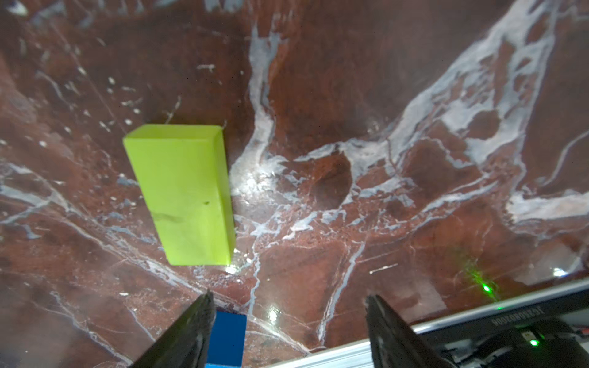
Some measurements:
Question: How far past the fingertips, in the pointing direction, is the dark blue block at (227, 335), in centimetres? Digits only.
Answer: 1.9

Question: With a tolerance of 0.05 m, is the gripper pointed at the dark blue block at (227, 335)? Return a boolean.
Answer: false

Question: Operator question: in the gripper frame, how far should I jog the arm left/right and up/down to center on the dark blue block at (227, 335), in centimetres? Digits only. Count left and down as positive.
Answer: (+4.2, +5.9)

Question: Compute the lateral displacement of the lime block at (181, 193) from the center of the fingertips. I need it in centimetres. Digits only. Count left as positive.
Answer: +4.2

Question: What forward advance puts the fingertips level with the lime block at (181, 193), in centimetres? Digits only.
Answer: 0.7

